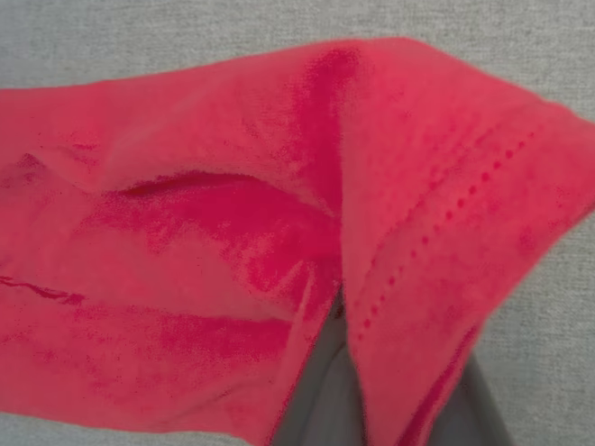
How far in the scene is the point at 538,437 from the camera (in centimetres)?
14.4

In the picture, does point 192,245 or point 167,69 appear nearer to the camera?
point 192,245

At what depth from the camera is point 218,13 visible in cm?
19.0

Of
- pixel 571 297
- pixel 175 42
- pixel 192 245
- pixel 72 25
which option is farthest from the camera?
pixel 72 25

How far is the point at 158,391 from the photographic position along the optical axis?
0.193 m

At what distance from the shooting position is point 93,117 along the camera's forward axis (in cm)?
20.2

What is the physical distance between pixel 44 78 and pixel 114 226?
84 millimetres

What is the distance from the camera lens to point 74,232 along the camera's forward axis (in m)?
0.203

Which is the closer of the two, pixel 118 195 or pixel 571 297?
pixel 571 297

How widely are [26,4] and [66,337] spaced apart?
0.158 m

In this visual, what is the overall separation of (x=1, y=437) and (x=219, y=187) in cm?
17.5

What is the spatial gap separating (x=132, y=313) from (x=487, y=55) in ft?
0.578

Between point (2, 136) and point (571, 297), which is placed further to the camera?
point (2, 136)

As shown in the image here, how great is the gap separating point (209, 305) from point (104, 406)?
0.238 feet

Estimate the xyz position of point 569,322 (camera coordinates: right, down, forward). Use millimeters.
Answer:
(92, 34, 140)

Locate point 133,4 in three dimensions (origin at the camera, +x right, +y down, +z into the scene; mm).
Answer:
(-72, -97, 206)

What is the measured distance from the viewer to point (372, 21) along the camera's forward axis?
16.7 cm

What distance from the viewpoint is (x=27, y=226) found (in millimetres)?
215

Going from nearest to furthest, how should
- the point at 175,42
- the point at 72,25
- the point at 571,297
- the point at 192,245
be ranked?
the point at 571,297
the point at 192,245
the point at 175,42
the point at 72,25

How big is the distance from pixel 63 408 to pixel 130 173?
11.3cm

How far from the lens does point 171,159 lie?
0.526 ft

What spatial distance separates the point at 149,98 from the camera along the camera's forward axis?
19.0 cm

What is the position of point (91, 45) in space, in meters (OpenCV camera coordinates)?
(-0.091, -0.080, 0.213)
